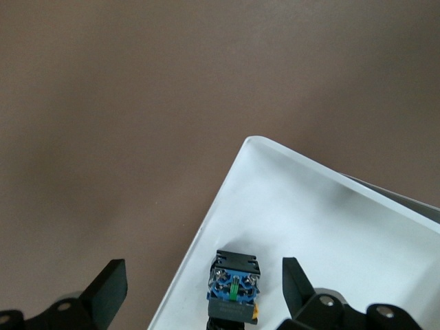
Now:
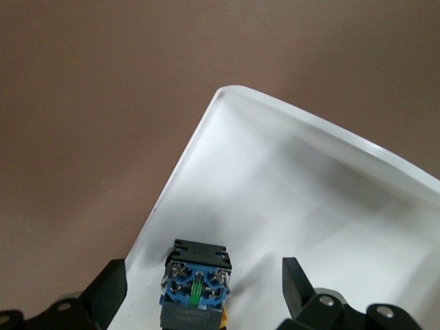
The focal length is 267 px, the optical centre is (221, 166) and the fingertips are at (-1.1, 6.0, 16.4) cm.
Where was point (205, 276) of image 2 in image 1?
[240, 279]
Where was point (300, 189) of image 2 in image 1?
[315, 211]
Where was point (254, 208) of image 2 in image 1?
[277, 226]
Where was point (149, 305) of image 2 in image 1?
[198, 300]
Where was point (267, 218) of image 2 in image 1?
[288, 234]
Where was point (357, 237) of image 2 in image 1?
[366, 249]
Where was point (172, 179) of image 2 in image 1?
[214, 205]
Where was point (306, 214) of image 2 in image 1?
[322, 231]
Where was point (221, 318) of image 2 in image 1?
[253, 311]
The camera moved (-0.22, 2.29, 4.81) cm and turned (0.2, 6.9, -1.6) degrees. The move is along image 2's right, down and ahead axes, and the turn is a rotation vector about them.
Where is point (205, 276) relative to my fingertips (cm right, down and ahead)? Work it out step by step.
Same point in image 1: (240, 279)
Lens distortion: small
With the camera's turn undone = (240, 279) rotated by (-0.2, -6.9, 1.6) degrees = (205, 280)
Parallax in y = 280 - 276 = 4 px, too small to triangulate
Depth by eye: about 14.6 cm
Right of the camera = (x - centre x) * depth / focal length = (205 - 221) * 14.6 / 267 = -0.9 cm
Down from the camera = (y - centre y) * depth / focal length = (276 - 166) * 14.6 / 267 = 6.0 cm
From the fingertips = (right, down, depth) - fingertips = (-0.9, 6.0, 14.6) - (-1.1, 6.0, 16.4) = (0.2, 0.0, -1.8) cm
Between the fingers? yes
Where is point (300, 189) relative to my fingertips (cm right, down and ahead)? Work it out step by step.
Same point in image 1: (315, 211)
Lens distortion: small
With the camera's turn undone = (315, 211) rotated by (-0.2, -6.9, 1.6) degrees = (279, 213)
Parallax in y = 213 - 189 = 24 px
Pixels from centre = 213 - 166 = 47 px
Depth = (focal length * move down - pixels from centre * move ahead) / parallax = (267 * 2.29 - 47 * 4.81) / 24 = (611.43 - 226.07) / 24 = 385.36 / 24 = 16.1 cm
Right of the camera = (x - centre x) * depth / focal length = (300 - 221) * 16.1 / 267 = 4.8 cm
Down from the camera = (y - centre y) * depth / focal length = (189 - 166) * 16.1 / 267 = 1.4 cm
From the fingertips = (right, down, depth) - fingertips = (4.8, 1.4, 16.1) - (-1.1, 6.0, 16.4) = (5.9, -4.6, -0.3) cm
Between the fingers? no
